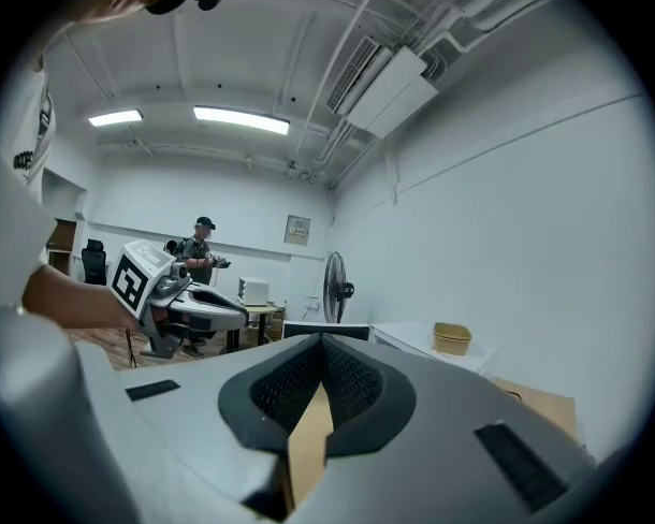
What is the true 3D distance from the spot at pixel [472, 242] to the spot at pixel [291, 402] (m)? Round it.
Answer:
about 1.32 meters
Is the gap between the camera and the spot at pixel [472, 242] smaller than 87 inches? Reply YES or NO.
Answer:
YES
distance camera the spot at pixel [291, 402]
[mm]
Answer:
about 73 millimeters
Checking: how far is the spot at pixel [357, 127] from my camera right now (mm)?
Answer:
about 1757 millimeters
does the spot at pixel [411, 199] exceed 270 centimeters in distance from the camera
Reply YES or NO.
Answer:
NO
